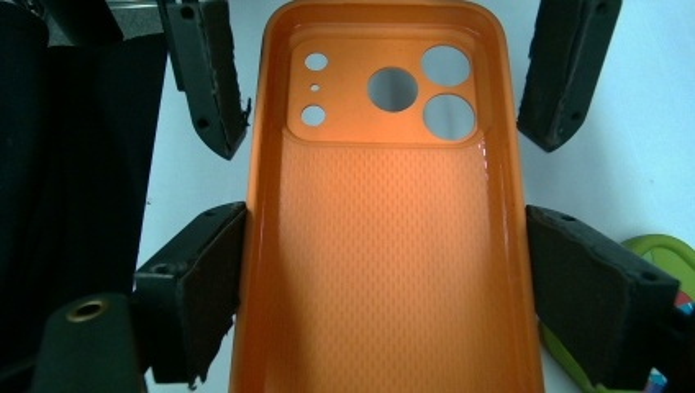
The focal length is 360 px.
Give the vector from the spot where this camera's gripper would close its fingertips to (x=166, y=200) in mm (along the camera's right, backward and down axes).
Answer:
(-102, -71, -4)

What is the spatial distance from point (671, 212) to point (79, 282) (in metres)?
0.36

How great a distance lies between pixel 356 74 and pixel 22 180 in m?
0.24

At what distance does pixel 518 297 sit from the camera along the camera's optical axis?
0.277 ft

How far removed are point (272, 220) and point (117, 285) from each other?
8.75 inches

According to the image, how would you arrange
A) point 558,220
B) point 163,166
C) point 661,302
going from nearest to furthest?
point 661,302
point 558,220
point 163,166

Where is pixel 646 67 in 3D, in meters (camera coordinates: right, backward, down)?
(0.174, -0.205, -0.075)

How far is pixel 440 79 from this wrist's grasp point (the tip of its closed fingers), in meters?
0.12

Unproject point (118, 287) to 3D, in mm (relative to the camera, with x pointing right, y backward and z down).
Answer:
(-163, -252, 65)

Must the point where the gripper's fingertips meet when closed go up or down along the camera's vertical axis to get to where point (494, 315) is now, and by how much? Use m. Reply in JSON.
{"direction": "down", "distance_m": 0.023}

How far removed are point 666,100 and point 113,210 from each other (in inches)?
14.04

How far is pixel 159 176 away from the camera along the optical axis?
0.619 ft

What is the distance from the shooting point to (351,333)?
0.09m

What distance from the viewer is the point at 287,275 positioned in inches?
3.58

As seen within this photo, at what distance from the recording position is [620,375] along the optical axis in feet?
0.20

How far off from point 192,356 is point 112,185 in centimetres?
24.5

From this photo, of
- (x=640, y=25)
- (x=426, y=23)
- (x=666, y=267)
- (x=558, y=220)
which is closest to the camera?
(x=558, y=220)

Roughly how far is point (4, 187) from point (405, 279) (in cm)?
25.6

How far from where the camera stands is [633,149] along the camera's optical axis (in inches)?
7.37

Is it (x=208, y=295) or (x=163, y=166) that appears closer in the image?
(x=208, y=295)

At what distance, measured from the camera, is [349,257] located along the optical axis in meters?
0.09

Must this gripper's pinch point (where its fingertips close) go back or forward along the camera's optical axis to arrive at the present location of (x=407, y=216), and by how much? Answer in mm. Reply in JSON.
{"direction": "back", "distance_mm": 19}

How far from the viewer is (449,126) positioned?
7.61 inches

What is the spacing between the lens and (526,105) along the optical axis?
0.334 feet

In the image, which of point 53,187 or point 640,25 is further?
point 53,187

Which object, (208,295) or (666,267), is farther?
(666,267)

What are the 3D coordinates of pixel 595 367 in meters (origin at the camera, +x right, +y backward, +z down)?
(0.045, -0.064, 0.031)
